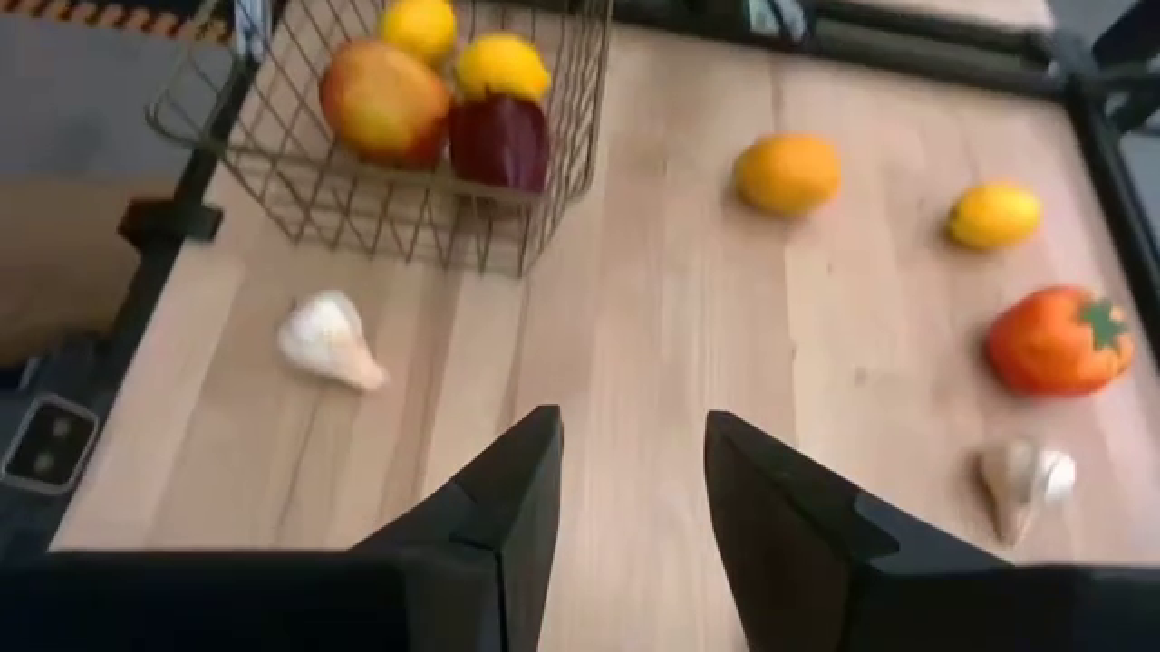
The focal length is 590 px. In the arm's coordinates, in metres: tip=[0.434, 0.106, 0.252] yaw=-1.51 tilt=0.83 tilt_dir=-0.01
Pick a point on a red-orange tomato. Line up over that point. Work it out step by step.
Red-orange tomato: at (1061, 346)
Going straight down, the gripper lands at: (567, 561)
Error right in the image ≈ 0.321 m
Error up in the image ≈ 0.130 m
Image right, in the arm's axes = (cos(yaw), sin(yaw)) = (cos(-1.51), sin(-1.51)) = (0.061, -0.998)
Image up, in the arm's axes = (-sin(yaw), cos(yaw)) = (0.998, 0.061)
Move = error right × image right + error up × image up = 0.321 × (0.061, -0.998) + 0.130 × (0.998, 0.061) = (0.149, -0.312) m
Goal = tip + move = (0.434, 0.106) + (0.149, -0.312) = (0.583, -0.206) m
Length of the move = √(0.149² + (-0.312)²) = 0.346 m
Lined up already (within 0.02 m)? 0.346 ≥ 0.02, so no
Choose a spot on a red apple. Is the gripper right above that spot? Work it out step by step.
Red apple: at (385, 98)
Going straight down, the gripper lands at: (567, 561)
Error right in the image ≈ -0.127 m
Error up in the image ≈ 0.268 m
Image right, in the arm's axes = (cos(yaw), sin(yaw)) = (cos(-1.51), sin(-1.51)) = (0.061, -0.998)
Image up, in the arm's axes = (-sin(yaw), cos(yaw)) = (0.998, 0.061)
Move = error right × image right + error up × image up = -0.127 × (0.061, -0.998) + 0.268 × (0.998, 0.061) = (0.260, 0.143) m
Goal = tip + move = (0.434, 0.106) + (0.260, 0.143) = (0.694, 0.249) m
Length of the move = √(0.260² + 0.143²) = 0.297 m
Lined up (within 0.02 m)? 0.297 ≥ 0.02, so no
